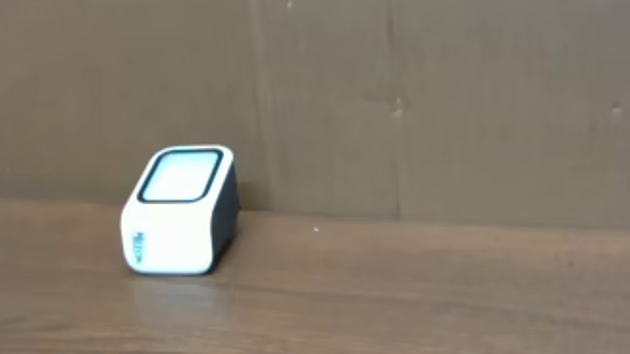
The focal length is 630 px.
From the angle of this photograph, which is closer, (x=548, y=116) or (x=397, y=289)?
(x=397, y=289)

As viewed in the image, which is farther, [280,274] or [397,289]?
[280,274]

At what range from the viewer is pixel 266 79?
66.0 centimetres

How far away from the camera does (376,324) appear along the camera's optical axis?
46.6 centimetres

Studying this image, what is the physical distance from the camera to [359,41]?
0.610 m

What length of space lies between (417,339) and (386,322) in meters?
0.033

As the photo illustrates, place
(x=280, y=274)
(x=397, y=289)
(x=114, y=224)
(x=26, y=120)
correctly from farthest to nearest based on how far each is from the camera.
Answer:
(x=26, y=120), (x=114, y=224), (x=280, y=274), (x=397, y=289)

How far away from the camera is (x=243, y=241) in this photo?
24.97 inches

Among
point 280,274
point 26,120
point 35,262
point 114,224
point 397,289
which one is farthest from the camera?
point 26,120

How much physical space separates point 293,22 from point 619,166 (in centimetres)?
33.0

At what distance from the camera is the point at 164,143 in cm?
73.6

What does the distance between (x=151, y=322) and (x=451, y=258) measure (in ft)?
0.873

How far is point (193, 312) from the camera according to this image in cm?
50.6

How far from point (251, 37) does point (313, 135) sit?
0.384 ft

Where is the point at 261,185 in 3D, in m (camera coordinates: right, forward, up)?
(-0.061, 0.705, -0.011)

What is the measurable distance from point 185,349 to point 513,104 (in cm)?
35.8

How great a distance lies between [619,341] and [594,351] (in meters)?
0.023

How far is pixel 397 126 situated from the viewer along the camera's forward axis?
624 millimetres

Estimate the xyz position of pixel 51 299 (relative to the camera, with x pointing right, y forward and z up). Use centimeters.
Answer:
(-23.9, 55.1, -11.1)

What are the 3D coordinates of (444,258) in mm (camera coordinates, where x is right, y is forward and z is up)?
(115, 558, -74)

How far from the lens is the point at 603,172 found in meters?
0.567

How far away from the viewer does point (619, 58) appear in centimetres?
53.4

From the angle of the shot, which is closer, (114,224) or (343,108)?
(343,108)
